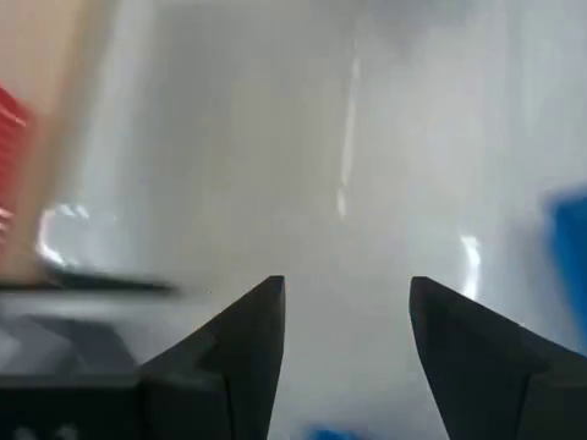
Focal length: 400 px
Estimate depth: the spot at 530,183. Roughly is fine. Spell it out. two hundred eighty-one millimetres
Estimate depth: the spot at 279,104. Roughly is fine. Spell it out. three hundred forty-five millimetres
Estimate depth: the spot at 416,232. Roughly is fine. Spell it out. two hundred ninety-seven millimetres
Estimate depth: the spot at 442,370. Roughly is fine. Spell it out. eighty-four millimetres
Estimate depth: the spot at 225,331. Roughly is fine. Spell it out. seventy-two millimetres
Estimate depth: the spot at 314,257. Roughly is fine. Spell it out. three hundred fourteen millimetres
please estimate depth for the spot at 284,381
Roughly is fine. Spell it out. three hundred four millimetres
